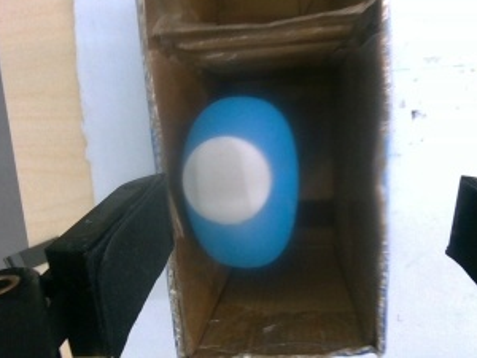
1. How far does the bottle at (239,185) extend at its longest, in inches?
around 2.9in
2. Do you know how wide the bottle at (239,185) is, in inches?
around 1.9in
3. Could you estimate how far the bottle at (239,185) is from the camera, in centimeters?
around 12.4cm
